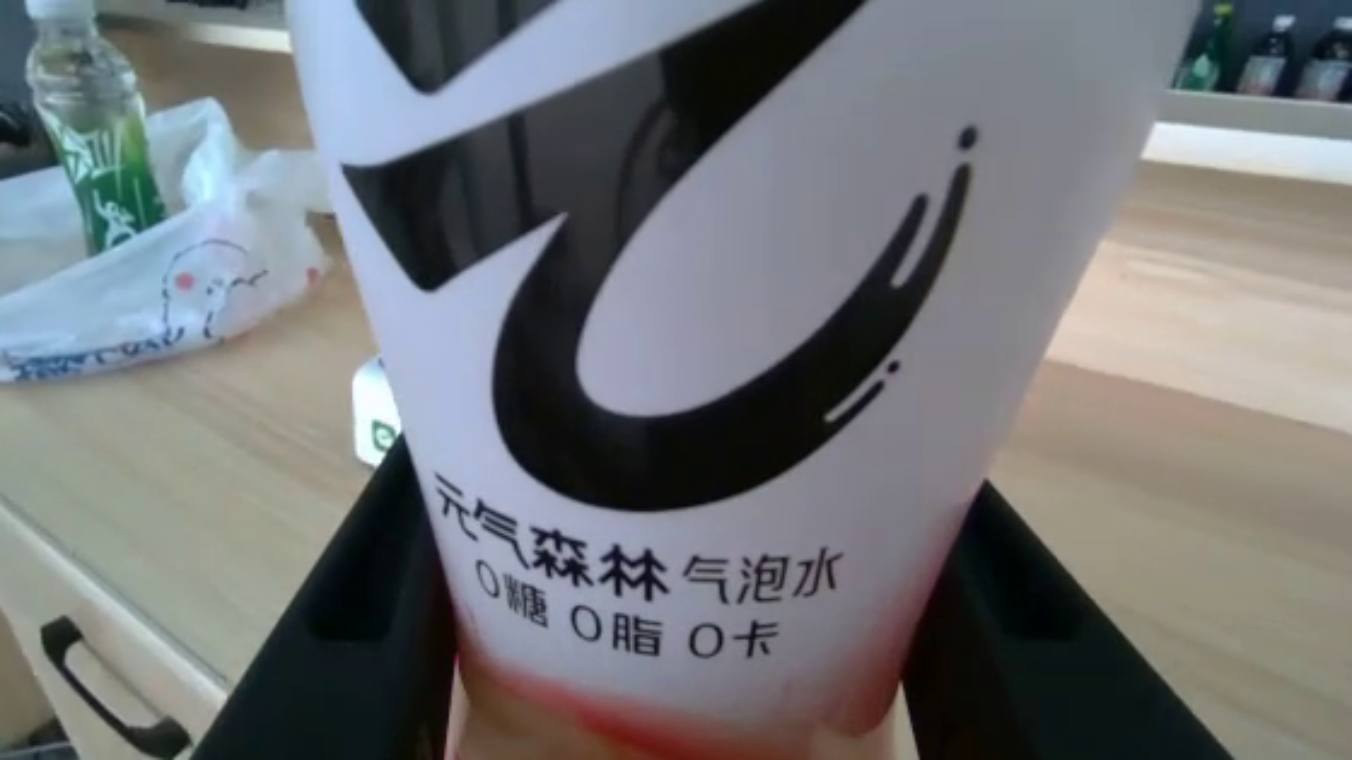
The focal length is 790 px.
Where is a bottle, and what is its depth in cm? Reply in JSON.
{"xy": [78, 71], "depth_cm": 55.0}
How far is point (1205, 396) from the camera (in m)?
0.507
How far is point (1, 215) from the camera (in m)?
0.617
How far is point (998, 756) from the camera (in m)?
0.076
